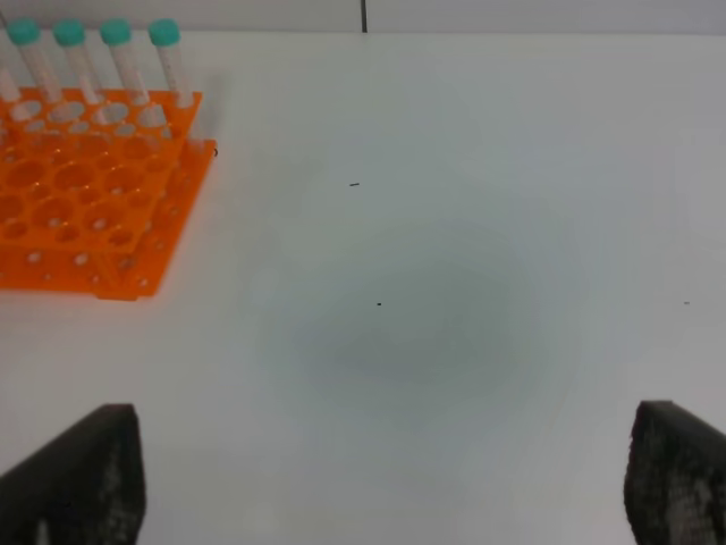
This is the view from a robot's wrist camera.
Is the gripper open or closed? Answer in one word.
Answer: Open
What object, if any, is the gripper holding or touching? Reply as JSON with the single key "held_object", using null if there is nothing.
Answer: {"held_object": null}
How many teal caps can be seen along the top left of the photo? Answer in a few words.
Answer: Four teal caps
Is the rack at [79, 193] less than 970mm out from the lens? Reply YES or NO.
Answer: YES
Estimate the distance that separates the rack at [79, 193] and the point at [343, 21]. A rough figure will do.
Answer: 322mm
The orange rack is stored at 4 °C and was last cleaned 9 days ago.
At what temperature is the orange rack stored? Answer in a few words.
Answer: 4 °C
